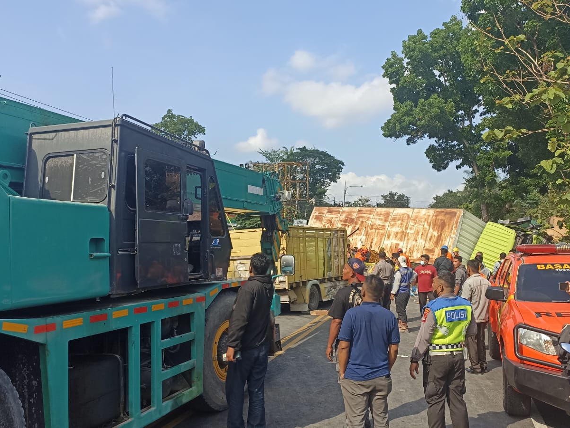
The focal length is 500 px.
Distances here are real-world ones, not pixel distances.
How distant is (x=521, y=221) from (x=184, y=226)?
16135mm

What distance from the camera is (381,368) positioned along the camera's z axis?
13.9 ft

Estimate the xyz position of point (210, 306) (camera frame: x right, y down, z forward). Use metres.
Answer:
(-0.91, 1.12, 6.13)

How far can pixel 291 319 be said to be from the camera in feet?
43.4

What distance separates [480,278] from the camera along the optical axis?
312 inches

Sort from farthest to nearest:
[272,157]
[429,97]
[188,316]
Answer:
1. [272,157]
2. [429,97]
3. [188,316]

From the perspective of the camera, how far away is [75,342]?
4.30m

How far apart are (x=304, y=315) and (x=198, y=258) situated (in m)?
8.47

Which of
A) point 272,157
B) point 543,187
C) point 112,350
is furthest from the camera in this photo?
point 272,157

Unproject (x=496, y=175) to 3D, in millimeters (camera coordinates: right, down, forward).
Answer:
(12218, -2218, 28029)

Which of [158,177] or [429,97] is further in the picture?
[429,97]

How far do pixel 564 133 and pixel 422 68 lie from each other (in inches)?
1052

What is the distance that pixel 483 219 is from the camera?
28.9m

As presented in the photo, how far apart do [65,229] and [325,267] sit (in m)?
12.5

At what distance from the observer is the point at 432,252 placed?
21936 mm

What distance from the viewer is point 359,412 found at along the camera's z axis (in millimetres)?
4229

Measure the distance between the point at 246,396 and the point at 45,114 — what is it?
429cm

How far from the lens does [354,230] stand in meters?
24.2

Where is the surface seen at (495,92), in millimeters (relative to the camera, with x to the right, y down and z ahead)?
(9734, -5614, 22433)

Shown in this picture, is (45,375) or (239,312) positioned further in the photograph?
(239,312)

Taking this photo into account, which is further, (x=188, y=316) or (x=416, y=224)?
(x=416, y=224)

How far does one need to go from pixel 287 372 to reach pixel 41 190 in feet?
15.2

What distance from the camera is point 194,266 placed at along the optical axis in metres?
6.12
